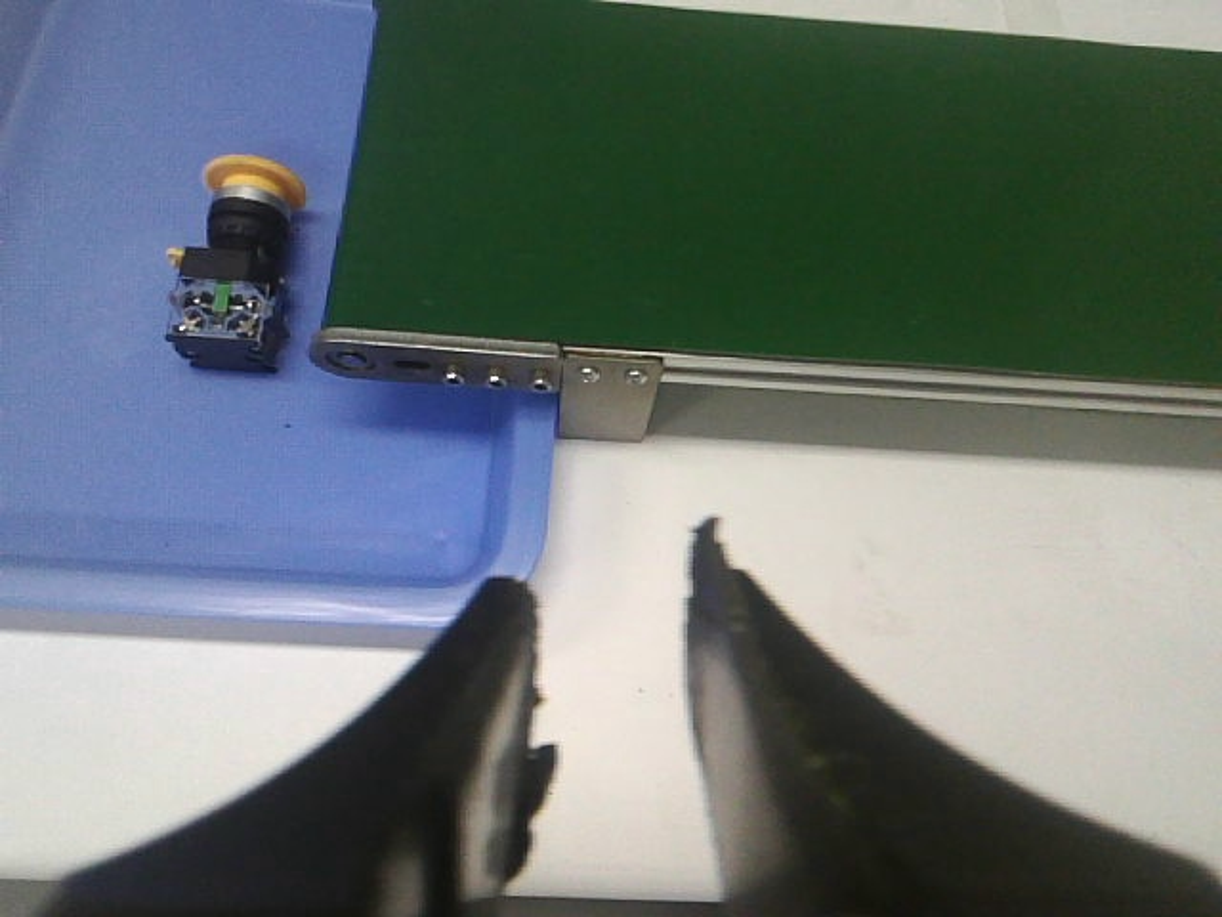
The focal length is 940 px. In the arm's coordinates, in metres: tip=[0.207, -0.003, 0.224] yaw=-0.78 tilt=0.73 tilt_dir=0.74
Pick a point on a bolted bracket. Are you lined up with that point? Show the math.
Bolted bracket: pixel (608, 390)
Going straight down, the gripper lands at: (555, 754)
Error right in the image ≈ 0.012 m
Error up in the image ≈ 0.114 m
Image right, in the arm's axes = (cos(yaw), sin(yaw)) = (cos(-0.78), sin(-0.78)) = (0.711, -0.703)
Image up, in the arm's axes = (-sin(yaw), cos(yaw)) = (0.703, 0.711)
Move = error right · image right + error up · image up = 0.012 · (0.711, -0.703) + 0.114 · (0.703, 0.711) = (0.089, 0.073) m
Goal = tip + move = (0.207, -0.003) + (0.089, 0.073) = (0.296, 0.070) m
Length of the move = √(0.089² + 0.073²) = 0.115 m
Lined up (within 0.02 m)? 0.115 ≥ 0.02, so no
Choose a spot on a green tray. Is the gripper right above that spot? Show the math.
Green tray: pixel (694, 195)
Going straight down, the gripper lands at: (555, 754)
Error right in the image ≈ 0.038 m
Error up in the image ≈ 0.179 m
Image right, in the arm's axes = (cos(yaw), sin(yaw)) = (cos(-0.78), sin(-0.78)) = (0.711, -0.703)
Image up, in the arm's axes = (-sin(yaw), cos(yaw)) = (0.703, 0.711)
Move = error right · image right + error up · image up = 0.038 · (0.711, -0.703) + 0.179 · (0.703, 0.711) = (0.153, 0.101) m
Goal = tip + move = (0.207, -0.003) + (0.153, 0.101) = (0.360, 0.098) m
Length of the move = √(0.153² + 0.101²) = 0.183 m
Lined up (within 0.02 m)? 0.183 ≥ 0.02, so no
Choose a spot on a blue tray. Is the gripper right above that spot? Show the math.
Blue tray: pixel (172, 488)
Going straight down, the gripper lands at: (555, 754)
Error right in the image ≈ -0.140 m
Error up in the image ≈ 0.088 m
Image right, in the arm's axes = (cos(yaw), sin(yaw)) = (cos(-0.78), sin(-0.78)) = (0.711, -0.703)
Image up, in the arm's axes = (-sin(yaw), cos(yaw)) = (0.703, 0.711)
Move = error right · image right + error up · image up = -0.140 · (0.711, -0.703) + 0.088 · (0.703, 0.711) = (-0.038, 0.161) m
Goal = tip + move = (0.207, -0.003) + (-0.038, 0.161) = (0.169, 0.158) m
Length of the move = √((-0.038)² + 0.161²) = 0.165 m
Lined up (within 0.02 m)? 0.165 ≥ 0.02, so no
